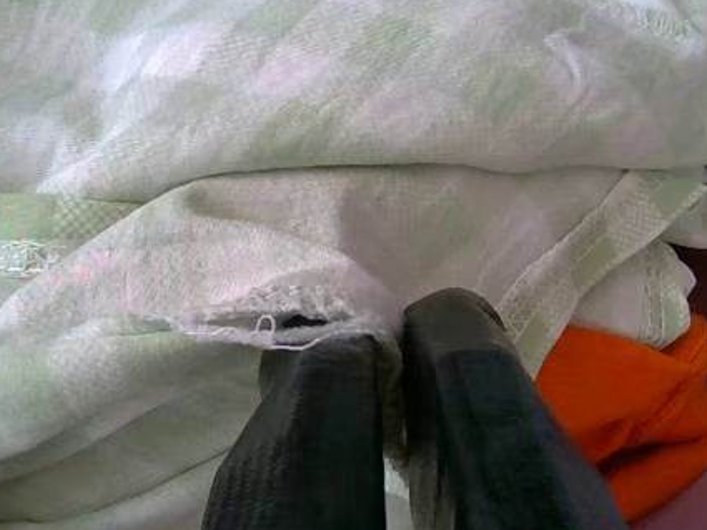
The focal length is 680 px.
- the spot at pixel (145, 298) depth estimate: 10.4 cm.
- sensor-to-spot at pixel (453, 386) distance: 7.0 cm.
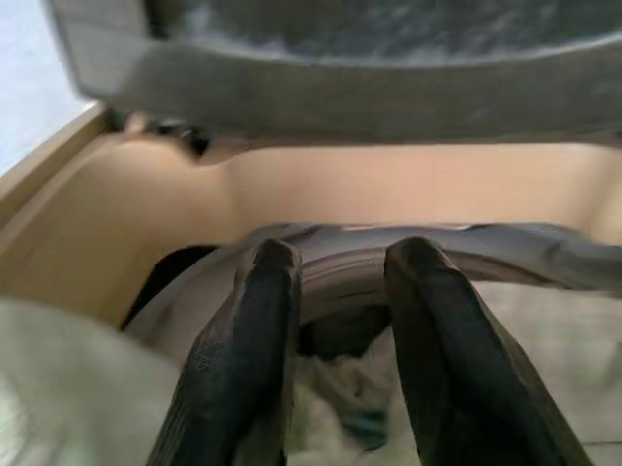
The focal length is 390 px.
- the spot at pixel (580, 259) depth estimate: 29.8 cm.
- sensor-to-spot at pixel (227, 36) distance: 22.3 cm.
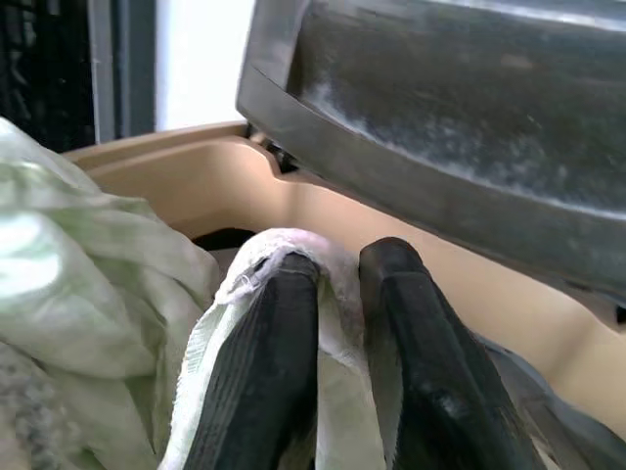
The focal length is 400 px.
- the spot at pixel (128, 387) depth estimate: 16.9 cm.
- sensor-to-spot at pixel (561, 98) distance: 25.7 cm.
